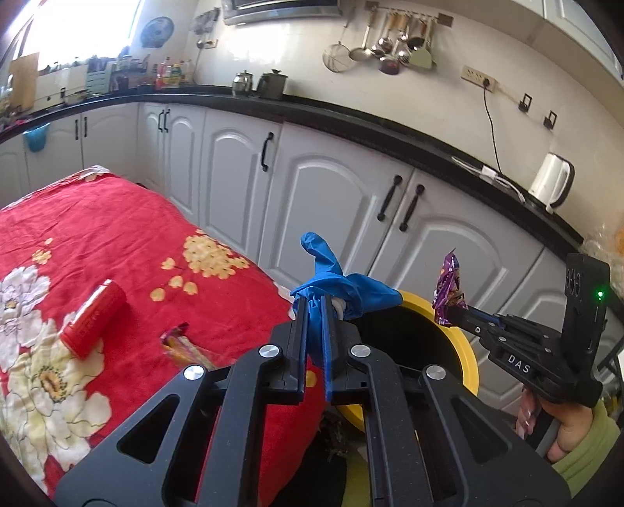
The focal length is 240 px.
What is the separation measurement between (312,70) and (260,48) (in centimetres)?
44.5

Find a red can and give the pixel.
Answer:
[93, 318]

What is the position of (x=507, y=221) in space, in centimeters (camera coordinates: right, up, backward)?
(45.2, 6.3, -41.5)

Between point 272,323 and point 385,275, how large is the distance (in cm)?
48.7

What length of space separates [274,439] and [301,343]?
0.131 metres

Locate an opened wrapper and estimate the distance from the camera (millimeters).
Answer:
(181, 343), 163 millimeters

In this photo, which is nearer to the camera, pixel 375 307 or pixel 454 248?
pixel 375 307

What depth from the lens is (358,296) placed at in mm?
135

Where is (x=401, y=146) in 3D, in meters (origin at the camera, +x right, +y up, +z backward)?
(0.200, 0.230, -0.479)

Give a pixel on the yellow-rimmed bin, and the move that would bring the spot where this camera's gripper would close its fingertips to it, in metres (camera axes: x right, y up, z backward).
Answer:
(466, 351), offset (0.263, -0.141, -0.190)

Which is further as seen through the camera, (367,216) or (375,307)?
(367,216)

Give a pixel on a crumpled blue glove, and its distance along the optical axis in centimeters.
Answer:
[331, 283], 13.2 centimeters

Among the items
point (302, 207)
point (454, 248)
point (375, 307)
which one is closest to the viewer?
point (375, 307)

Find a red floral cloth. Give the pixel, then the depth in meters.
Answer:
(128, 242), 0.259 meters

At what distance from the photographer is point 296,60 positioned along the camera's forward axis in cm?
102.2

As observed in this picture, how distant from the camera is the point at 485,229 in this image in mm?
455

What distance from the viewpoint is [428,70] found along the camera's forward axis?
75.2cm

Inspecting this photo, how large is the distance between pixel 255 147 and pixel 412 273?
613 mm

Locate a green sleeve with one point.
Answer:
(585, 441)

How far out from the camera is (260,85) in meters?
1.006

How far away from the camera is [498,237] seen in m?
0.441

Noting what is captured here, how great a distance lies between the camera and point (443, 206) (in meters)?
0.496

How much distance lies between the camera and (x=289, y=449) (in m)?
0.146
